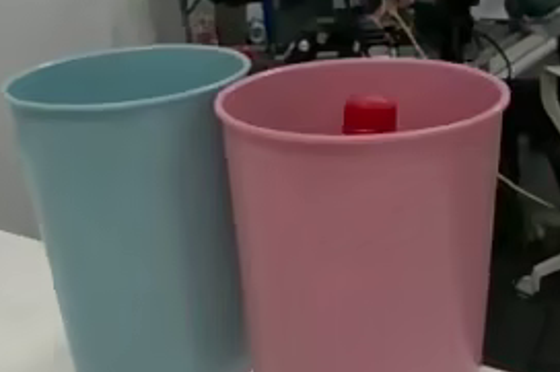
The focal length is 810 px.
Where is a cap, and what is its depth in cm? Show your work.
Location: (369, 116)
Edge pixels: (342, 117), (396, 117)
Size in the image = 396 - 342 = 54 px
Actual size ≈ 3.1 cm
Distance = focal length * actual size / size in the image = 810 * 3.1 / 54 = 46.5 cm
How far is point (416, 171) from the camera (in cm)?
39.7
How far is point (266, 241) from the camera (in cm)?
44.4
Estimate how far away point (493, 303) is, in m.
2.301
